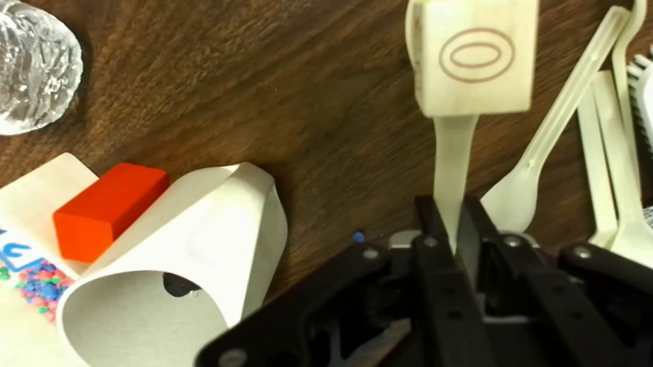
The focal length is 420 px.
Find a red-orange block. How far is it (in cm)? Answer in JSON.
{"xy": [110, 210], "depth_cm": 22.0}
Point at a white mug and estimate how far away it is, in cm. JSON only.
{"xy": [202, 221], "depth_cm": 17.5}
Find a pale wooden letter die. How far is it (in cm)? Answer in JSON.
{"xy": [478, 56], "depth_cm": 12.5}
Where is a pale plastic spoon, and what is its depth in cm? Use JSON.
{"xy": [452, 160], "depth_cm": 16.1}
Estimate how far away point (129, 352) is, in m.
0.209
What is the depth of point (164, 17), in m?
0.221
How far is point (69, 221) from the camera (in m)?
0.211
